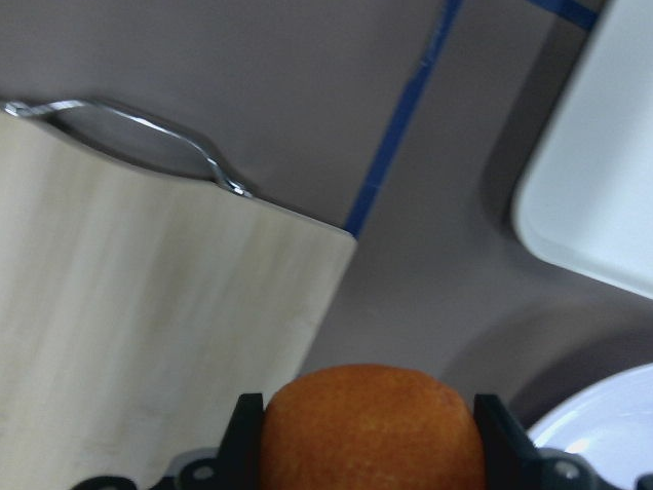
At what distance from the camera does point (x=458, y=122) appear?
24.8 centimetres

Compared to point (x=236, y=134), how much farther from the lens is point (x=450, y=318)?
4.8 centimetres

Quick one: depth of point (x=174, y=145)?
22.7 centimetres

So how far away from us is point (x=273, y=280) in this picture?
25.1 centimetres

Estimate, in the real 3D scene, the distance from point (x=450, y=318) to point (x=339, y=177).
10.8 centimetres

